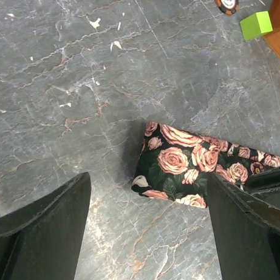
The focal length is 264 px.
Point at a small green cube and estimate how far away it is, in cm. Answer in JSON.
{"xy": [256, 25], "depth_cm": 31.0}
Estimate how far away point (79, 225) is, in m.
0.124
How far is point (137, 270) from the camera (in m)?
0.235
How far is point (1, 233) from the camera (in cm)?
6.8
